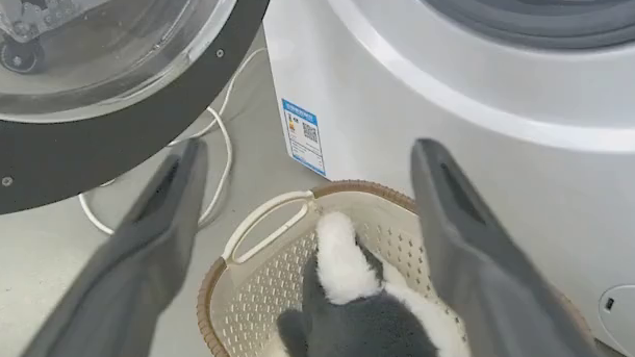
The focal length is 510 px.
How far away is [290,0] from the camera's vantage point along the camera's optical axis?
558 millimetres

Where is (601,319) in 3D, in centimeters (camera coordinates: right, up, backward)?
(26.7, -13.2, -50.4)

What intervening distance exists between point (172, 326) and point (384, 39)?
412 mm

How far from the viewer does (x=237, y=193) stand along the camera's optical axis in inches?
30.29

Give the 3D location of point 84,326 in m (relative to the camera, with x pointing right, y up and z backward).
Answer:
(-0.032, -0.020, -0.070)

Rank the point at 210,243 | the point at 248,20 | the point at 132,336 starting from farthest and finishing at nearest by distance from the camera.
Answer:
the point at 210,243, the point at 248,20, the point at 132,336

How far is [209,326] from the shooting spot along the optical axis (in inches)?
17.42

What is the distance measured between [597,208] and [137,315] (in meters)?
0.44

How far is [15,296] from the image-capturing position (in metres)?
0.68

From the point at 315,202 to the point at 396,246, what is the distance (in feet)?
0.33

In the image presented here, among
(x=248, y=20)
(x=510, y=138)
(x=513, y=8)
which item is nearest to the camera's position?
(x=513, y=8)

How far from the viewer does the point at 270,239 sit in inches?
20.68

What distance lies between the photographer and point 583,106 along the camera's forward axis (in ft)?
1.32

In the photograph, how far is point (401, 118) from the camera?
53.9cm

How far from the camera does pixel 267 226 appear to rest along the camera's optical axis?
67.2 centimetres

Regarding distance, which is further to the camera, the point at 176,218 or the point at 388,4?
the point at 388,4

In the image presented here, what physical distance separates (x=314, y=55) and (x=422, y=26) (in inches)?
5.88

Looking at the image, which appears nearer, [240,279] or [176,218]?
[176,218]

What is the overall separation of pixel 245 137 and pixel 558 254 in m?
0.53

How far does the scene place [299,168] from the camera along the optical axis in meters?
0.79

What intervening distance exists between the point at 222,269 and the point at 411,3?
1.007 ft

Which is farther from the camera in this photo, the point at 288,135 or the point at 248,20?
the point at 288,135

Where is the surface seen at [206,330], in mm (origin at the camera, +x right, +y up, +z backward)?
(-93, -126, -436)
